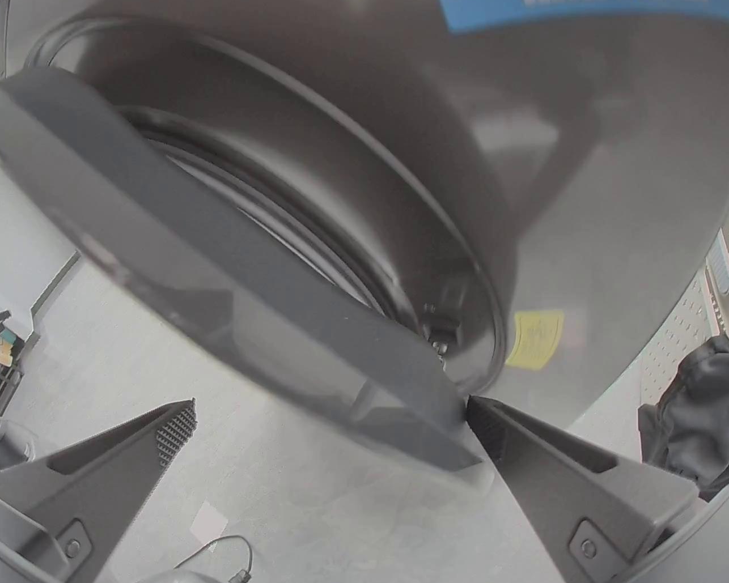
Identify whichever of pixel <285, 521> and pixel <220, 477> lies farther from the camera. Pixel <220, 477> is further away.
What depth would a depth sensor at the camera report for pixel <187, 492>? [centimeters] It's roughly 61.7 cm from the lens.
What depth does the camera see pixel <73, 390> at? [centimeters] Somewhere near 61.3 cm.
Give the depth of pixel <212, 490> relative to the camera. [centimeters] About 60.2 cm from the camera.
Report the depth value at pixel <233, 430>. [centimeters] It's 70.0 cm away.
